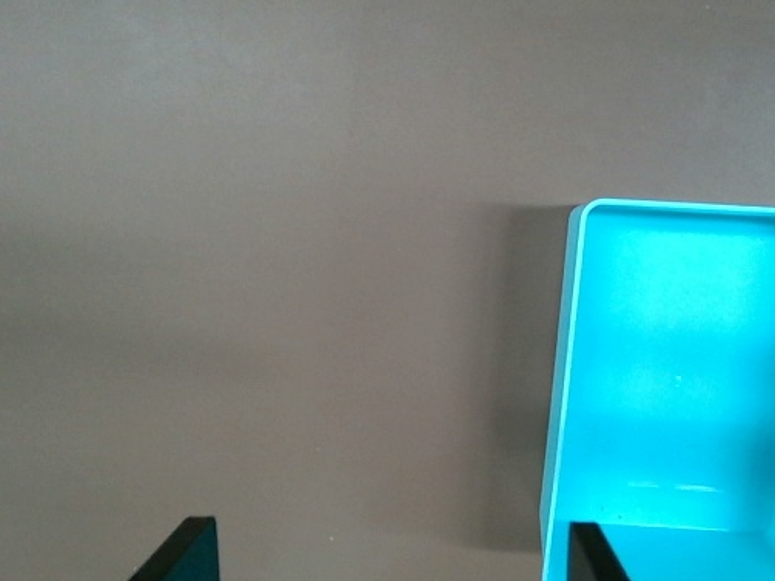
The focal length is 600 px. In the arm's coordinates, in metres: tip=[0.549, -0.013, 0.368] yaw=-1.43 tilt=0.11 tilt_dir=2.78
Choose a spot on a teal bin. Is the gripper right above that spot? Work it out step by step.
Teal bin: at (556, 407)
Where the gripper would land: (444, 295)
Error right in the image ≈ 0.090 m
Error up in the image ≈ -0.076 m
Image right, in the arm's axes = (cos(yaw), sin(yaw)) = (cos(-1.43), sin(-1.43)) = (0.140, -0.990)
Image up, in the arm's axes = (-sin(yaw), cos(yaw)) = (0.990, 0.140)
Move = error right · image right + error up · image up = 0.090 · (0.140, -0.990) + (-0.076) · (0.990, 0.140) = (-0.063, -0.100) m
Target = tip + move = (0.549, -0.013) + (-0.063, -0.100) = (0.486, -0.113) m
Distance to move = √((-0.063)² + (-0.100)²) = 0.118 m
Lined up (within 0.02 m)? 0.118 ≥ 0.02, so no
